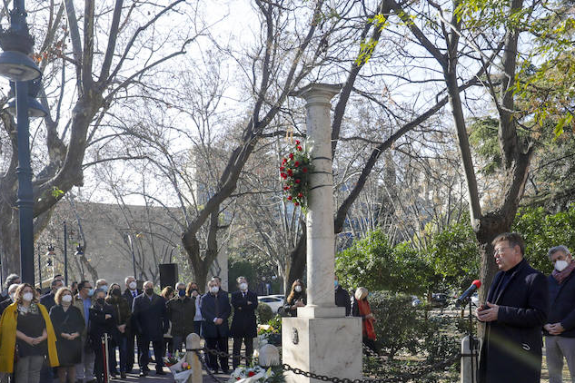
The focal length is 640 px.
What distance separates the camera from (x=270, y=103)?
16502 mm

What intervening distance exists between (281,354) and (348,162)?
12.6m

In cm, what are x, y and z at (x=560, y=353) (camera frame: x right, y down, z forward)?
(335, 198, 739)

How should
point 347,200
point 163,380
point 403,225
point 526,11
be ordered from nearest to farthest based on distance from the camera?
point 526,11 → point 163,380 → point 347,200 → point 403,225

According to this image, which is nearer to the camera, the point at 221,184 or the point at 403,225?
the point at 221,184

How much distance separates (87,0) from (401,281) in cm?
1038

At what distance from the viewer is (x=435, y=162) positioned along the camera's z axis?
808 inches

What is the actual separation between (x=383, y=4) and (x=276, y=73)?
709 cm

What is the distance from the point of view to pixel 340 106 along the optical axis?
1484cm

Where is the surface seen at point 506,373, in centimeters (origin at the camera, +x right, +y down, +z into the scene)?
(173, 143, 478)

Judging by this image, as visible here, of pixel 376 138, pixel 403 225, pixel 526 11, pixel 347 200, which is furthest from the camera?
pixel 403 225

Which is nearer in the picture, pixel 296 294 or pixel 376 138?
pixel 296 294

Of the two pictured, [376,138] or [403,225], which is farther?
[403,225]

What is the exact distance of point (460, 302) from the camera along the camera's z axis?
568cm

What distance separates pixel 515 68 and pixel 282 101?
604 centimetres

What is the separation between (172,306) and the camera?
13535mm

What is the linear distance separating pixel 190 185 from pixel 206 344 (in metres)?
13.6

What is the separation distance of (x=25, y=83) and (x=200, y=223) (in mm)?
7199

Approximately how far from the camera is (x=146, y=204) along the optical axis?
1270 inches

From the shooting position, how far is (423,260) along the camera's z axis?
18.2 metres

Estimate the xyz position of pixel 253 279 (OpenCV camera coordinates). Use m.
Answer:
(-3.01, 8.47, 61.08)

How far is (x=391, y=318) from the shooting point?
537 inches

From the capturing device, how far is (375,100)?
14231 millimetres
